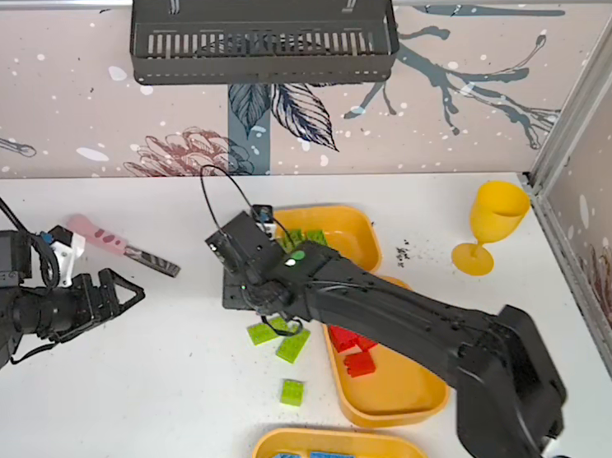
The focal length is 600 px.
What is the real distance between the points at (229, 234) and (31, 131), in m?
0.663
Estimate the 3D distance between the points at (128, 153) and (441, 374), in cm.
85.4
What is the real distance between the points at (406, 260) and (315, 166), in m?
0.288
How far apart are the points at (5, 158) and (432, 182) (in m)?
0.897
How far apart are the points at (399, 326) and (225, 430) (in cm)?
42.3
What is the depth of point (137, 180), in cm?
128.9
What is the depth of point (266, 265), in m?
0.714
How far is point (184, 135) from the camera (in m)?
1.221
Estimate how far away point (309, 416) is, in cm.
91.8
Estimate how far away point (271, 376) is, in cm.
97.0
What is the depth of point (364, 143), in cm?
123.6
